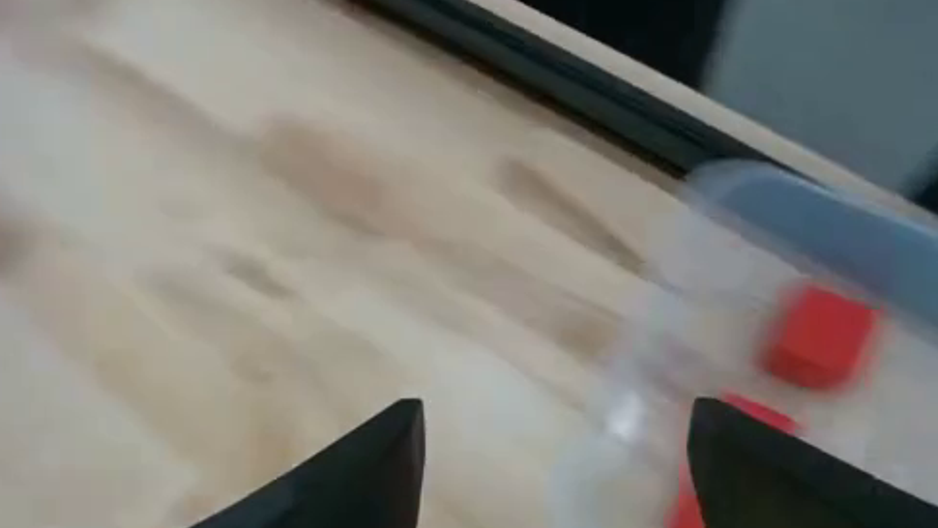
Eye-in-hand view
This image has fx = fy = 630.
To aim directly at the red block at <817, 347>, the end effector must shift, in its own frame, down.
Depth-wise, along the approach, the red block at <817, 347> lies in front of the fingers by 122 mm.
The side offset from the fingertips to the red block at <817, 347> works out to 108 mm right.
